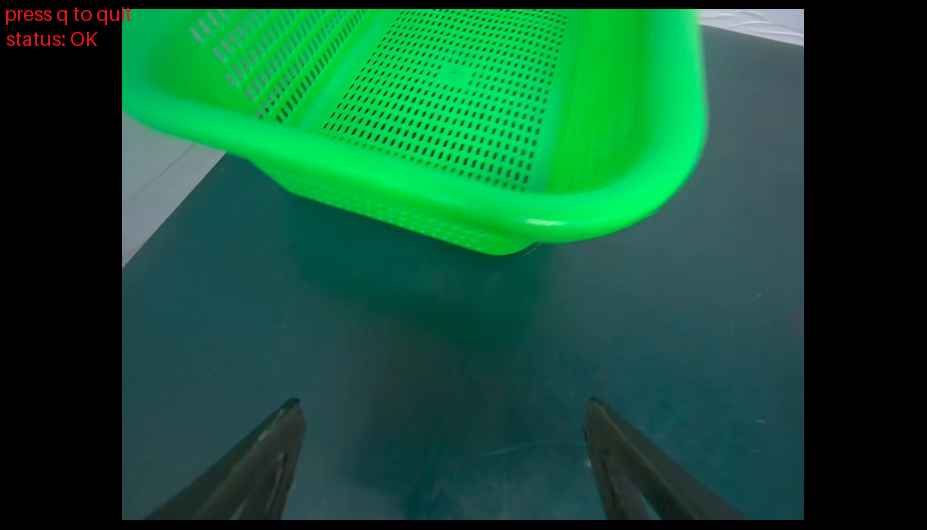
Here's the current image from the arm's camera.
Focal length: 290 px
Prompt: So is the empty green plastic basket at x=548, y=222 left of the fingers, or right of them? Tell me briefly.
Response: Right, no doubt.

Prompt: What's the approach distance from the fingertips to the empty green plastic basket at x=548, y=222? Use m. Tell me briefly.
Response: About 0.023m, forward only.

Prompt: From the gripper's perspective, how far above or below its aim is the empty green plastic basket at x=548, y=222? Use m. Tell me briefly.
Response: 0.057m up.

